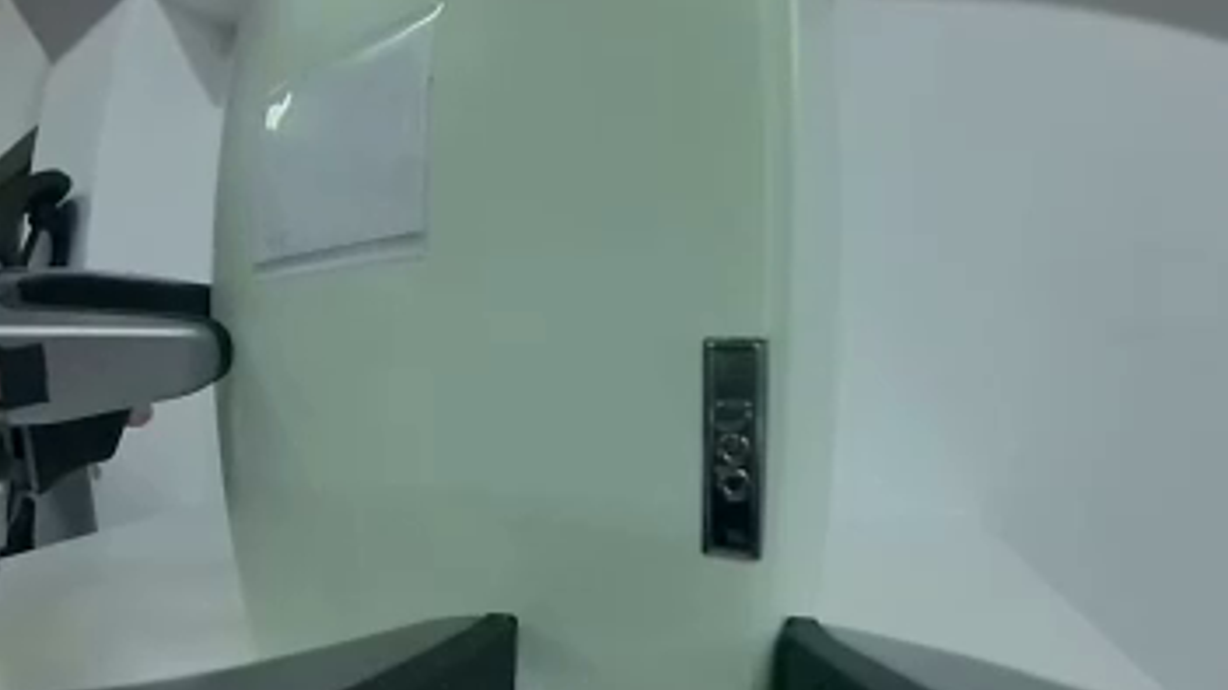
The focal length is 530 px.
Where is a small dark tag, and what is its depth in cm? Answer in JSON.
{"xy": [736, 446], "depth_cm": 8.2}
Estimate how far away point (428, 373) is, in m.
0.104
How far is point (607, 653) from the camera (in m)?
0.092
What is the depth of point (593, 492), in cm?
9.2
